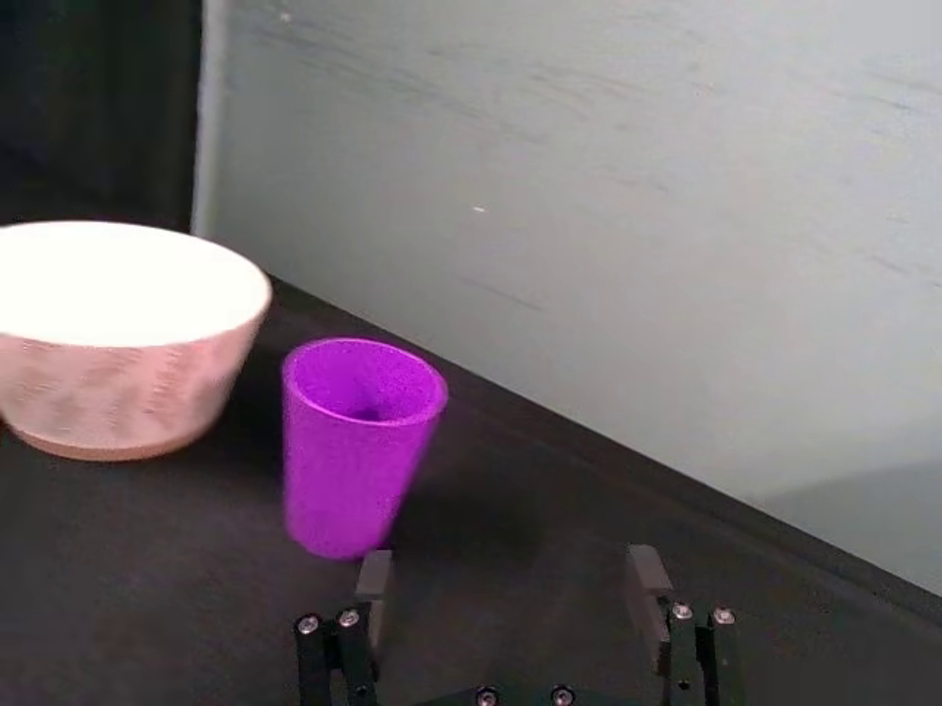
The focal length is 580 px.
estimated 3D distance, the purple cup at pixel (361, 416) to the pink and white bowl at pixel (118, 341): 0.16 m
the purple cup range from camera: 0.28 m
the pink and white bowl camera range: 0.33 m
